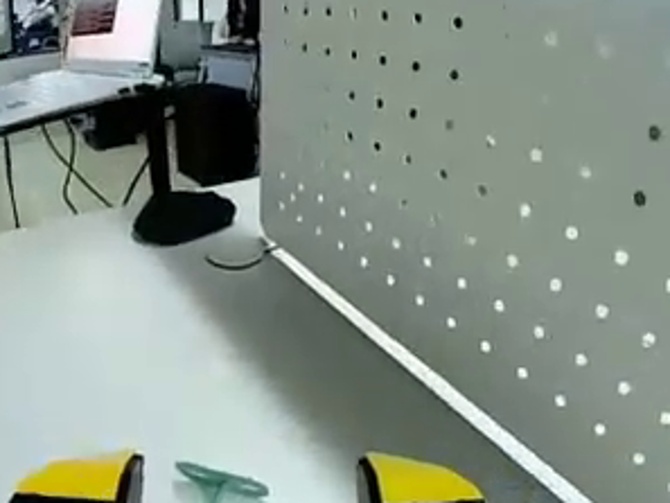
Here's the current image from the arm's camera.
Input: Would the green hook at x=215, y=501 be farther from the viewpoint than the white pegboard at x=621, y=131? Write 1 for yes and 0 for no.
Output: 1
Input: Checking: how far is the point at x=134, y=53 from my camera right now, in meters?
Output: 0.567 m
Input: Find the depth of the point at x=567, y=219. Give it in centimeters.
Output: 18.9 cm
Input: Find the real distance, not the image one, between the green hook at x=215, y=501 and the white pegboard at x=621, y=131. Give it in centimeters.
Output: 23.1 cm
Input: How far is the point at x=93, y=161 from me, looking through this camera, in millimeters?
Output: 2940 mm
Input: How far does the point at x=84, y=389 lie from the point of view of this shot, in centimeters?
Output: 24.5 cm
